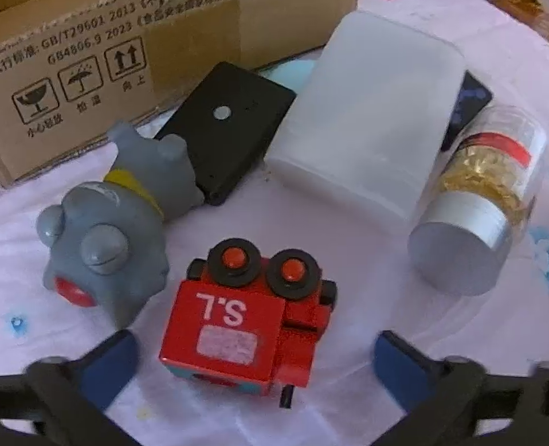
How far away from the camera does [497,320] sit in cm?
16.3

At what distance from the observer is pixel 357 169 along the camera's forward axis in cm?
15.5

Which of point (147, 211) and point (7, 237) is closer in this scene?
point (147, 211)

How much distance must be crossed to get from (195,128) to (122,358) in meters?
0.117

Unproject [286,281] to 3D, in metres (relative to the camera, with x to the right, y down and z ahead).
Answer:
(0.004, 0.019, 0.140)

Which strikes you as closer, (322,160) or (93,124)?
(322,160)

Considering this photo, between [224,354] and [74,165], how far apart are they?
13.8 centimetres

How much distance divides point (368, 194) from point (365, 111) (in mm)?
34

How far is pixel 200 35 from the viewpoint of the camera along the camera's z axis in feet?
0.671

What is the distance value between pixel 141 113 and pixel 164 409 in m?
0.152

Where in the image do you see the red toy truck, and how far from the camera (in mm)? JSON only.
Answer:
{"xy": [247, 319], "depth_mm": 132}

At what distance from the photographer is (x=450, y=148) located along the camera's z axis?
21.1 cm

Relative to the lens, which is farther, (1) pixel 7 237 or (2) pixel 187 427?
(1) pixel 7 237

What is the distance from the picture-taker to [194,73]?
0.726 ft

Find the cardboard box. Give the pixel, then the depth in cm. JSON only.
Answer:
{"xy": [125, 4], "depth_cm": 16.6}

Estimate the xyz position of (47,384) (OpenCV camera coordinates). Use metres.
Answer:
(-0.049, 0.035, 0.078)

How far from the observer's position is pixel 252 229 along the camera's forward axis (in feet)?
0.607

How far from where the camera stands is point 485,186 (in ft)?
0.501

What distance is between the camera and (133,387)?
142mm
